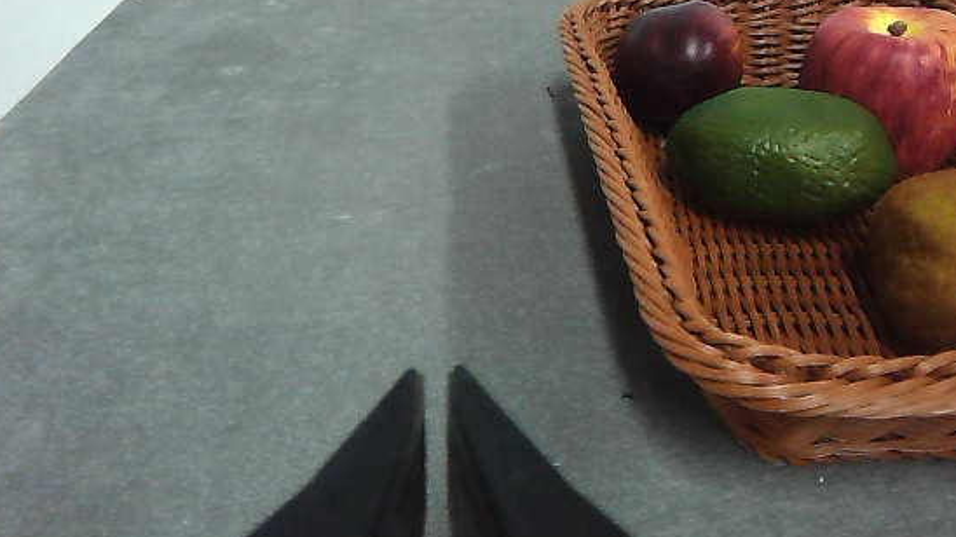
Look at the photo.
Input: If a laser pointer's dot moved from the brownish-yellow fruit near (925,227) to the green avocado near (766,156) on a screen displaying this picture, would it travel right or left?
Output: left
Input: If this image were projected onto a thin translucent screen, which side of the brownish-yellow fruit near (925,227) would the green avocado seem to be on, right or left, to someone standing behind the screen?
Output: right
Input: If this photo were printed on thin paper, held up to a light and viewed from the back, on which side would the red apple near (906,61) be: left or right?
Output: left
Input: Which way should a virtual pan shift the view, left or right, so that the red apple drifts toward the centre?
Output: right
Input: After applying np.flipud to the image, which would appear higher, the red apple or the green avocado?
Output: the green avocado
